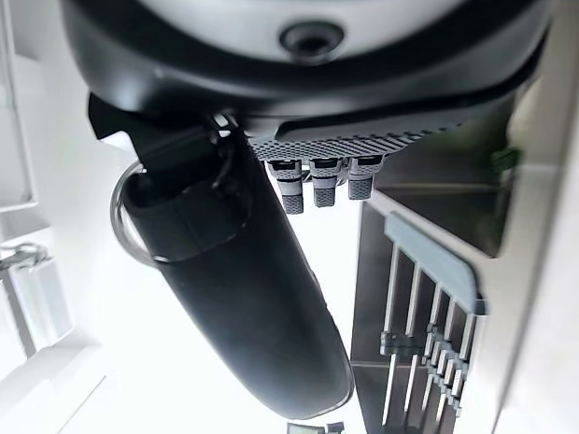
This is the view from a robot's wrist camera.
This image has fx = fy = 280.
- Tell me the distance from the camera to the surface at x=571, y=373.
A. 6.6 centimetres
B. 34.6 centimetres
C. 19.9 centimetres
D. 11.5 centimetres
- D
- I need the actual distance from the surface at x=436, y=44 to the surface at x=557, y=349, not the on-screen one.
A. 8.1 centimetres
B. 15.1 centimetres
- B
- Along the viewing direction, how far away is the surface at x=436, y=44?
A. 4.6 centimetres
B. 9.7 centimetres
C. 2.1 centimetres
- A
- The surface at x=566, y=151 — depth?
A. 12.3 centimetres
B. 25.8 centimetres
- A
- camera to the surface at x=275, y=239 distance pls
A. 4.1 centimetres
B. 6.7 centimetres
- B
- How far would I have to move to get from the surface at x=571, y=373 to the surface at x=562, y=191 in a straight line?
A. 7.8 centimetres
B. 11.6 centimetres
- A
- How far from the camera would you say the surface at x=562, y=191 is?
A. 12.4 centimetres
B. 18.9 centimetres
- A
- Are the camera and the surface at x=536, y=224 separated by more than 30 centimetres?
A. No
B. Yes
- A
